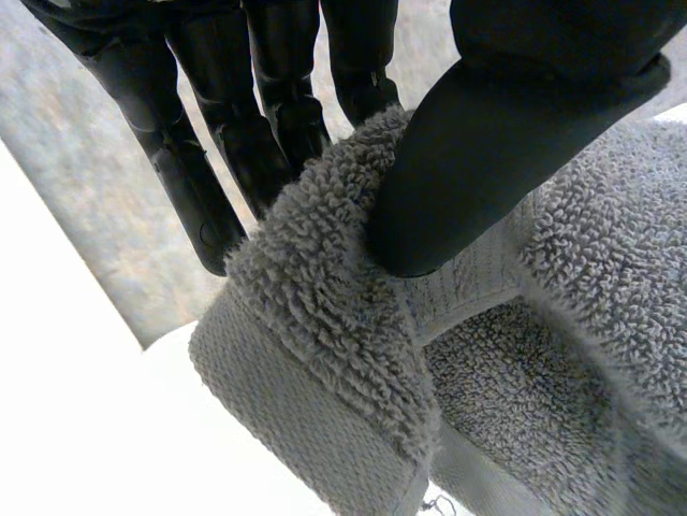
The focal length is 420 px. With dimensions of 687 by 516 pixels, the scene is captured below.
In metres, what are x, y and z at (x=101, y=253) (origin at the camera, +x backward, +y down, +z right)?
(-0.668, -0.013, -0.388)

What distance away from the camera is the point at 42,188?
0.621 meters

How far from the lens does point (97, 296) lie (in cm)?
65.7

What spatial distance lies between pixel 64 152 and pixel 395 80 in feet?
1.689

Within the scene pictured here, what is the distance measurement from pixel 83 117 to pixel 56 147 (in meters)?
0.060

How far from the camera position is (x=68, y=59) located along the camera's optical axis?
0.578m

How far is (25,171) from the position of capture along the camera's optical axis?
609 millimetres

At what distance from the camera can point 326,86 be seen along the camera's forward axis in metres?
0.662

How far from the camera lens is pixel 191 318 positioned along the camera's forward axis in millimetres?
736

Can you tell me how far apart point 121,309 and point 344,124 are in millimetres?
480

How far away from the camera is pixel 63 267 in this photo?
60.5 centimetres

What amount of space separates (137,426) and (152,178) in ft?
1.180

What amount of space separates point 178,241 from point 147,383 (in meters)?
0.226

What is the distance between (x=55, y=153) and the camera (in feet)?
1.999

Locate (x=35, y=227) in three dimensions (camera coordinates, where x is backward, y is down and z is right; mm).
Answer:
(-585, -48, -432)

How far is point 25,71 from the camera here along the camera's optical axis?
57.1cm

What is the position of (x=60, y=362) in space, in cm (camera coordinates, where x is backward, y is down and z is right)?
(-51.2, 12.4, -34.8)

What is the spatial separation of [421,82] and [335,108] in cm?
15.1
